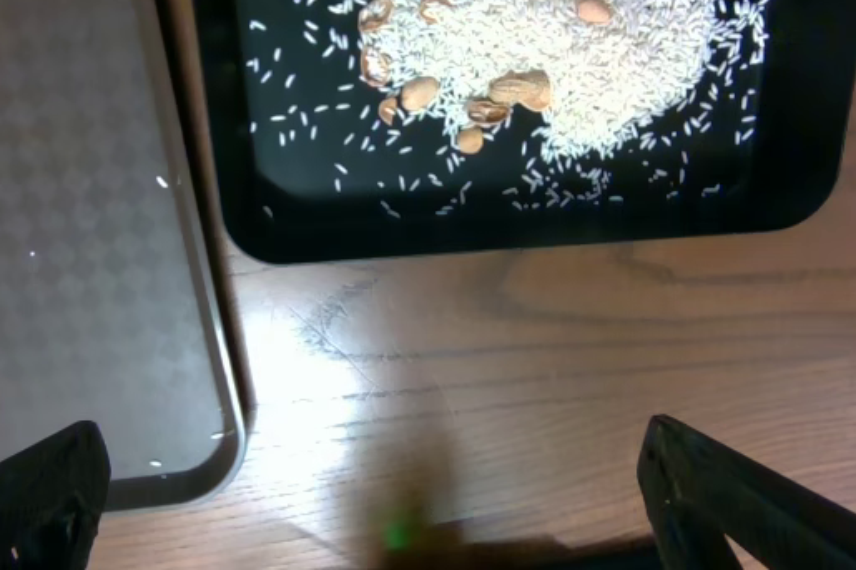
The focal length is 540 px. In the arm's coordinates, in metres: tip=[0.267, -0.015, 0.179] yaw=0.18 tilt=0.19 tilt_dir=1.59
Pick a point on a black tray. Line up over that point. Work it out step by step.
Black tray: at (775, 173)
Spot straight below the gripper: (353, 263)
Error right in the image ≈ 0.209 m
Error up in the image ≈ 0.040 m
Image right, in the arm's axes = (cos(yaw), sin(yaw)) = (cos(0.18), sin(0.18)) = (0.984, 0.179)
Image up, in the arm's axes = (-sin(yaw), cos(yaw)) = (-0.179, 0.984)
Move = error right × image right + error up × image up = 0.209 × (0.984, 0.179) + 0.040 × (-0.179, 0.984) = (0.198, 0.077) m
Target = tip + move = (0.267, -0.015) + (0.198, 0.077) = (0.465, 0.062) m
Length of the move = √(0.198² + 0.077²) = 0.212 m
Lined up already (within 0.02 m)? 0.212 ≥ 0.02, so no
